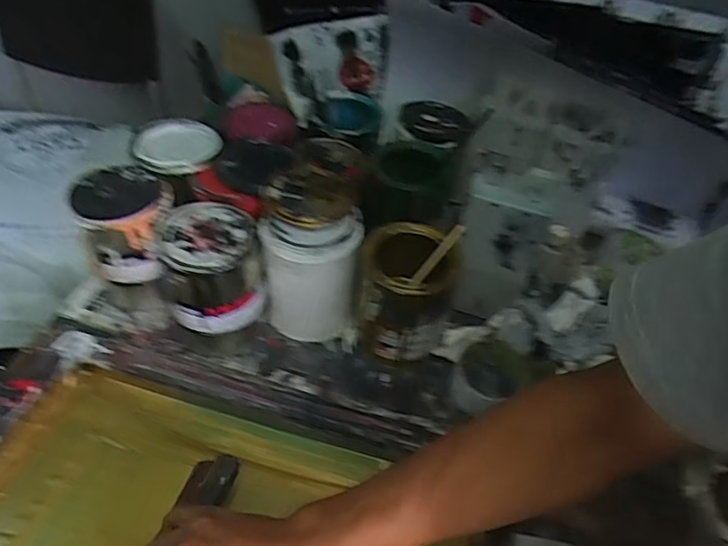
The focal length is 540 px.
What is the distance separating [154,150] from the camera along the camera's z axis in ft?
2.23

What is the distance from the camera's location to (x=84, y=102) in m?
1.17

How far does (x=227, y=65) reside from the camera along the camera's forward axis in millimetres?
958

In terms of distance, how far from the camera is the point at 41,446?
0.55 meters

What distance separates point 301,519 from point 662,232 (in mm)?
650

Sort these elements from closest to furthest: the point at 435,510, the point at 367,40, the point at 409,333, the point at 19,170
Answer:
the point at 435,510, the point at 409,333, the point at 367,40, the point at 19,170

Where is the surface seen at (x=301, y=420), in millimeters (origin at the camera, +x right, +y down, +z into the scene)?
(-61, 144, 533)

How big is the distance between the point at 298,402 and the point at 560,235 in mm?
417

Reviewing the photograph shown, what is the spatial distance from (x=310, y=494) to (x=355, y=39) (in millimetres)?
626

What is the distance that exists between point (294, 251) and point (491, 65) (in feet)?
1.27

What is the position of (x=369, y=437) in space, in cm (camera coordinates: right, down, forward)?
(0.5, 15.8, 52.2)

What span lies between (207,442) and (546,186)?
1.495 feet

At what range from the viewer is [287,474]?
531mm

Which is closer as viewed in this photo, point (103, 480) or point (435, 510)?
point (435, 510)

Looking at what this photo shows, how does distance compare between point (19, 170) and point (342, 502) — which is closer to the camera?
point (342, 502)

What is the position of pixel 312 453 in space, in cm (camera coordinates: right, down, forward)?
(-5.2, 18.0, 54.3)

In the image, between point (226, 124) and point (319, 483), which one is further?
point (226, 124)

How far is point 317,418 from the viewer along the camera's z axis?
533 millimetres

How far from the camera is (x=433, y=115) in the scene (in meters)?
0.79

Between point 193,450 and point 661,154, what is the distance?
64.1cm

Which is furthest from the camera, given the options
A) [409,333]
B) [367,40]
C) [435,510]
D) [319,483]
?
[367,40]

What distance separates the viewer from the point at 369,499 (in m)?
0.38

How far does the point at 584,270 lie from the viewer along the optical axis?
745 mm
